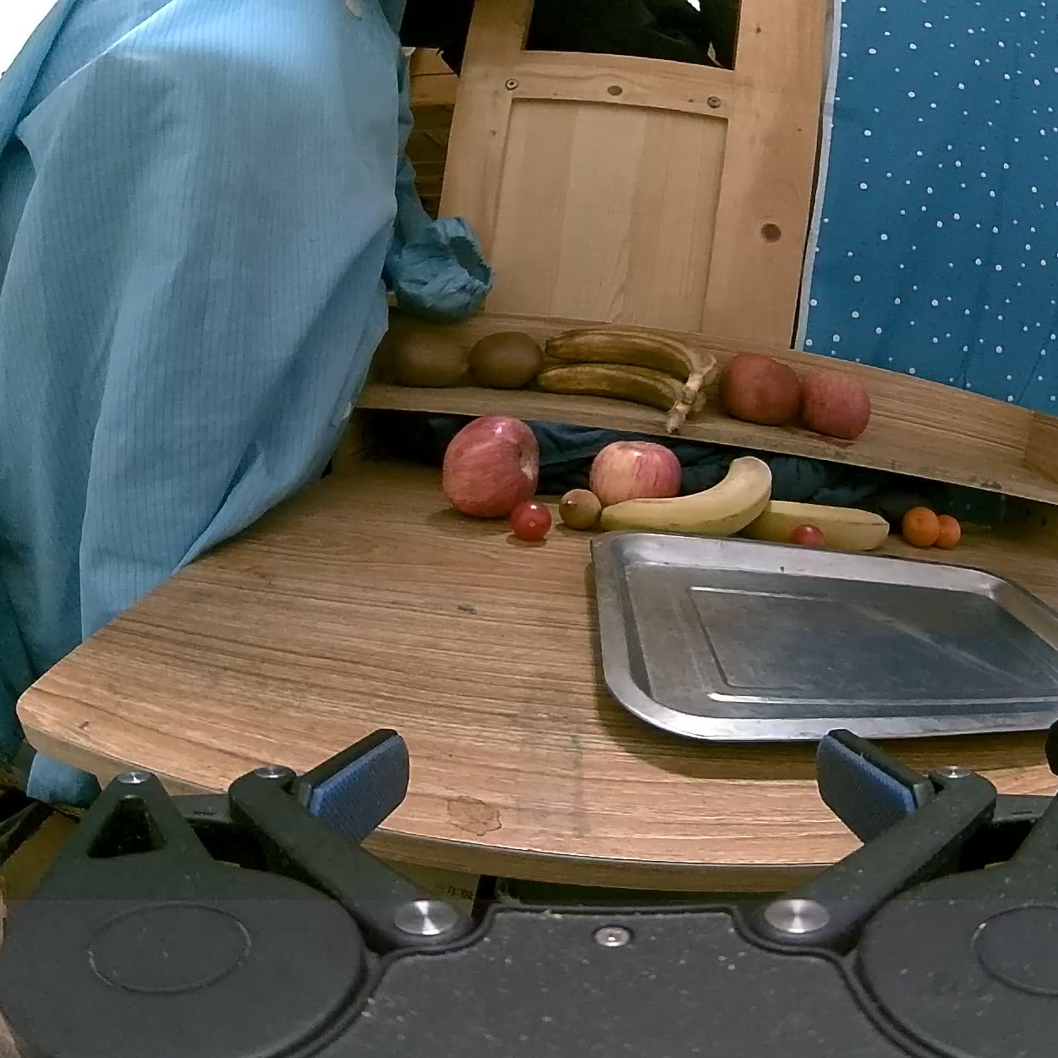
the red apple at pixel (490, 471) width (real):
6 cm
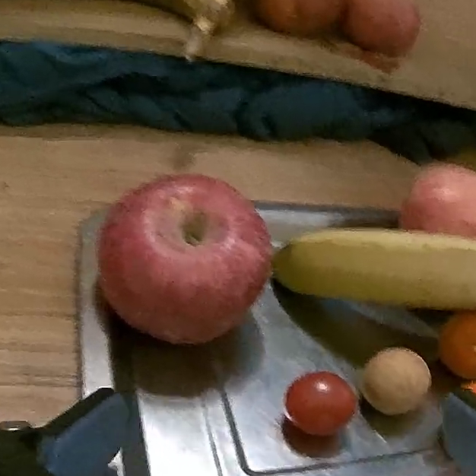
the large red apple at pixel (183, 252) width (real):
6 cm
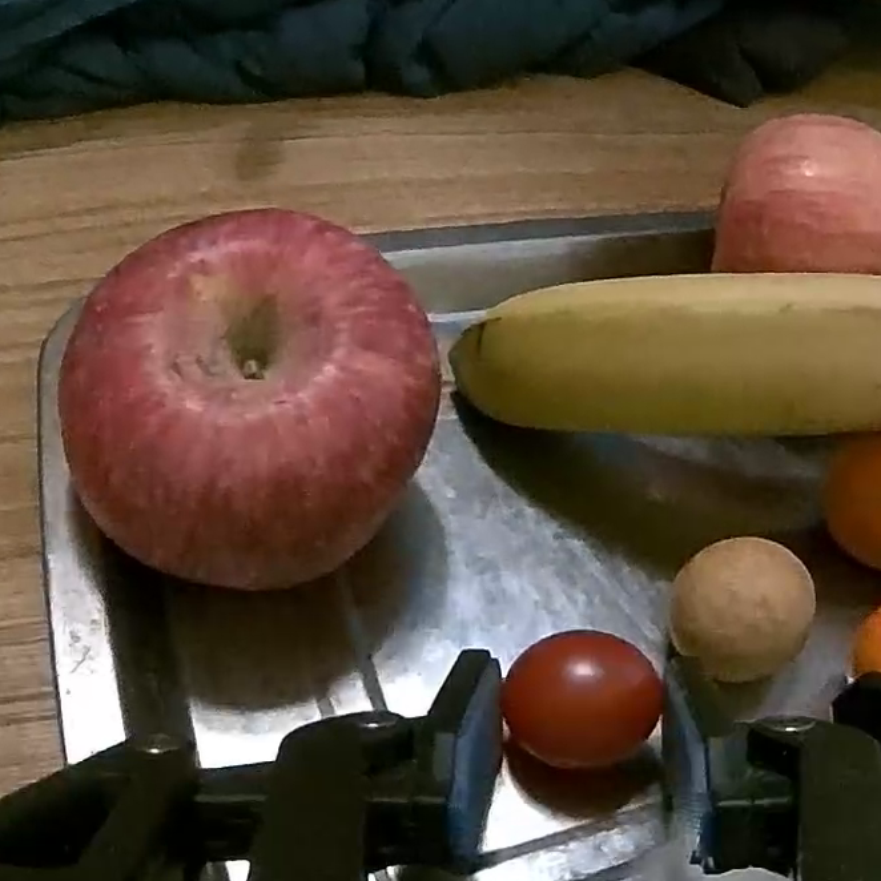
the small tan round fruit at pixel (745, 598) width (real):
3 cm
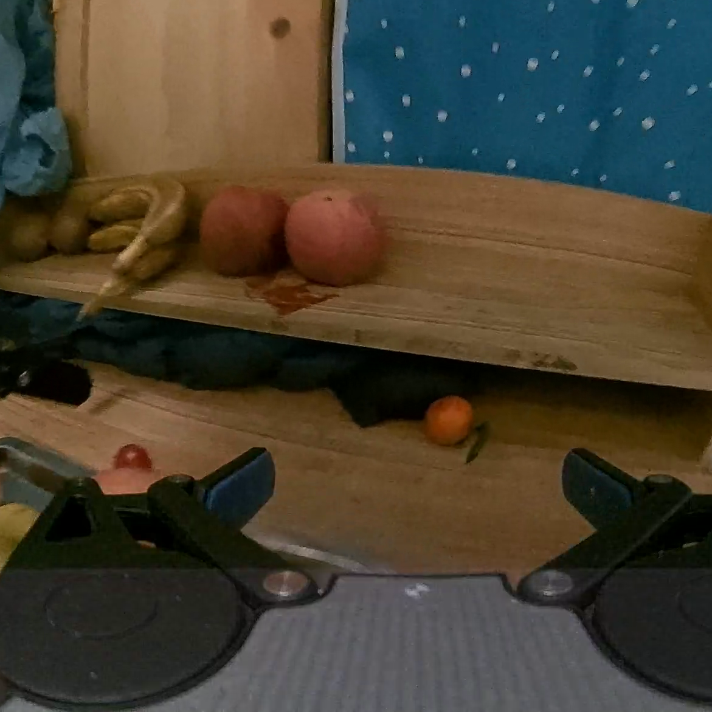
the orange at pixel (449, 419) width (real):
3 cm
